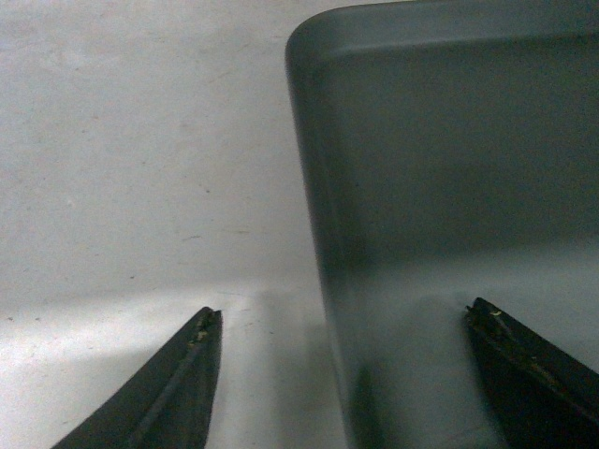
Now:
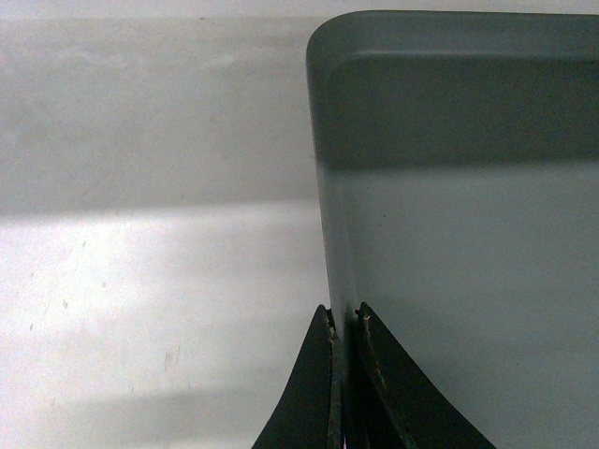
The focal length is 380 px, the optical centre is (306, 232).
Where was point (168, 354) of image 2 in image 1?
out of view
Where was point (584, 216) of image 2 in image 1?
out of view
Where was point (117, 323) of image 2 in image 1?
out of view
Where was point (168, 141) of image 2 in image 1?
[112, 169]
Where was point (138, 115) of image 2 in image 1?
[63, 126]
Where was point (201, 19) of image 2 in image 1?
out of view
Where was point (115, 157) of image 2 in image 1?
[18, 205]
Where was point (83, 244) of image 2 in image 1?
out of view
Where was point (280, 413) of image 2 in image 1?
on the gripper
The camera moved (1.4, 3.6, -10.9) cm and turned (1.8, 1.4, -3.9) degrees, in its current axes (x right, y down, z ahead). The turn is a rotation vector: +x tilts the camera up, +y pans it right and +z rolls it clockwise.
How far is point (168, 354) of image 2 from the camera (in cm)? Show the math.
Same point in image 1: out of view, so can't triangulate
Depth by eye ≈ 17.7 cm
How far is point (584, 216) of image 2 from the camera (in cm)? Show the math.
Same point in image 1: out of view, so can't triangulate
Depth by eye ≈ 13.1 cm
